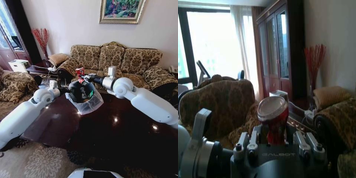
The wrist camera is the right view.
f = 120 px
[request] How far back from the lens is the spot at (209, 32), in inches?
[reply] 141.0 in
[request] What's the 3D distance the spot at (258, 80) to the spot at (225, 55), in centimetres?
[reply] 122.1 cm
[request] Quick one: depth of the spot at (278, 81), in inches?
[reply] 116.1 in
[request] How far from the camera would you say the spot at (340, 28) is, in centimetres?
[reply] 188.0 cm
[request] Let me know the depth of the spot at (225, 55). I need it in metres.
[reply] 3.823 m
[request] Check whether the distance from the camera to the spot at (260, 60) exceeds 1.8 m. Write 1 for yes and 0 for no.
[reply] 1
